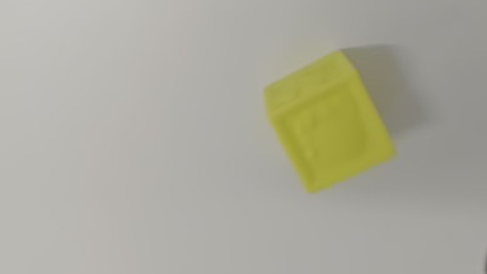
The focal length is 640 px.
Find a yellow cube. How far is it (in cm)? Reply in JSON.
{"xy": [322, 112], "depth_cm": 35.2}
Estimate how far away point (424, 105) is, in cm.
39.9
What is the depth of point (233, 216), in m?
0.420
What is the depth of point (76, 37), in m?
0.391
